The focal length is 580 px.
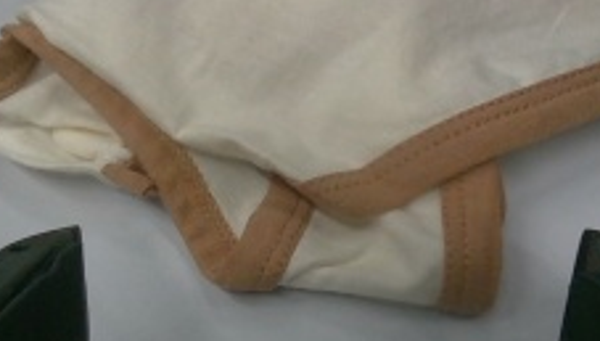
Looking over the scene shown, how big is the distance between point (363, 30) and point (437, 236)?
0.053 m

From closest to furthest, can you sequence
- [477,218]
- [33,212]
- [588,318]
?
[588,318]
[477,218]
[33,212]

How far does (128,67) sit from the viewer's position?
14.2 cm

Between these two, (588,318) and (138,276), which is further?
(138,276)

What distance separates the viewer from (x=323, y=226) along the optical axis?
132 millimetres

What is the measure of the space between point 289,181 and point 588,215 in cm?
6.9

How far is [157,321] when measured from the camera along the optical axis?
124mm

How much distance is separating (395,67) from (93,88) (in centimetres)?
7.4

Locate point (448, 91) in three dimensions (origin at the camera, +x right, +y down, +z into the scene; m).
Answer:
(0.033, -0.018, 0.134)

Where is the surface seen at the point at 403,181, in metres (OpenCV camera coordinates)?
(0.022, 0.003, 0.126)

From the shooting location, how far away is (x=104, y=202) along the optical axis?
14.5 cm

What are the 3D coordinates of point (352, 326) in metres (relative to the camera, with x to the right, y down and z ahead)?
(0.011, 0.033, 0.121)

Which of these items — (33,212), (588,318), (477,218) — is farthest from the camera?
(33,212)

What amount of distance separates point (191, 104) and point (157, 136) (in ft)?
0.038

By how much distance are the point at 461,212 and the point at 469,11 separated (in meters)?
0.053

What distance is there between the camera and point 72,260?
0.278ft

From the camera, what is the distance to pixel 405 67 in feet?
0.450

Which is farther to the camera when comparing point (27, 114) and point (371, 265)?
point (27, 114)

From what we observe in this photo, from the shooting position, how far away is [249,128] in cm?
13.7

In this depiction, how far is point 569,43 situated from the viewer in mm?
148

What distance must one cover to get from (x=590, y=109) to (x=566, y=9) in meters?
0.034

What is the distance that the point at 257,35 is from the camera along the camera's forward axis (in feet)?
0.477
